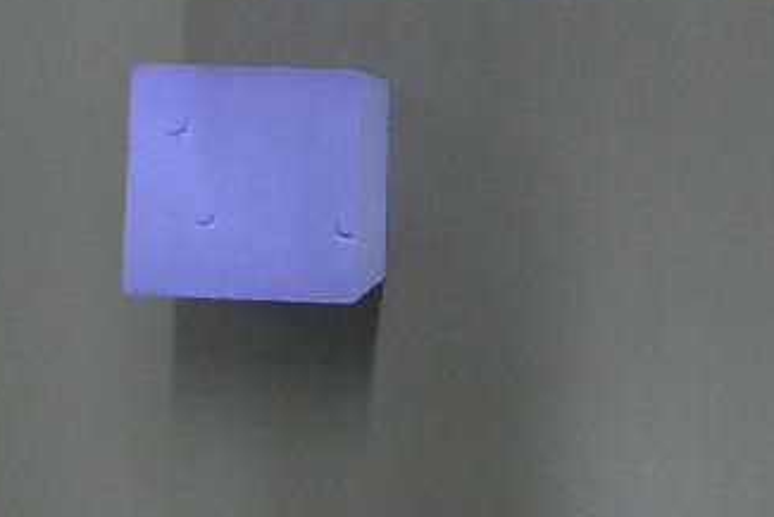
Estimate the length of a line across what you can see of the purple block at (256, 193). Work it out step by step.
Real span ~ 6.0 cm
Endpoints: (253, 300), (260, 66)
Apparent span = sqrt((260 - 253)**2 + (300 - 66)**2) = 234 px
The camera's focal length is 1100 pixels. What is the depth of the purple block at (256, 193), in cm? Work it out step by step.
Depth = focal length * real span / apparent span = 1100 * 6.0 / 234 = 28.2 cm
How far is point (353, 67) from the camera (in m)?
0.34
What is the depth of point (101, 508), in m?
0.35
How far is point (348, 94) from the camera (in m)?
0.28
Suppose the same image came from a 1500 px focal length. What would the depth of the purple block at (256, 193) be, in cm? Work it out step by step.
Depth = focal length * real span / apparent span = 1500 * 6.0 / 234 = 38.5 cm
